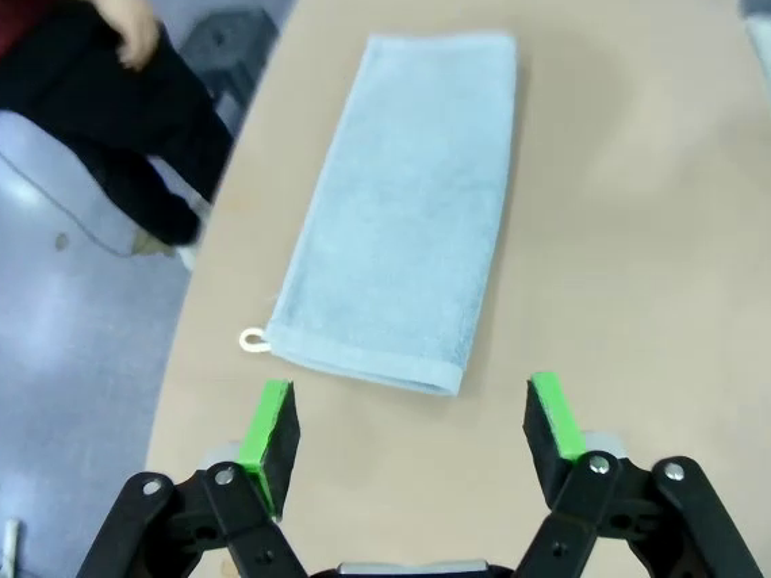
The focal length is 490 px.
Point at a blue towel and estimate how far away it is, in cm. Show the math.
Pixel: (406, 213)
Opposite edges: (318, 180), (500, 224)
Size in pixels = sqrt((500 - 318)^2 + (224 - 180)^2) = 187 px
Real size ≈ 17.4 cm
Depth = focal length * real size / size in pixels = 490 * 17.4 / 187 = 45.6 cm
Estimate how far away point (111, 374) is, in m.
1.355
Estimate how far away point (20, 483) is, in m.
1.228
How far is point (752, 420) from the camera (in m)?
0.330
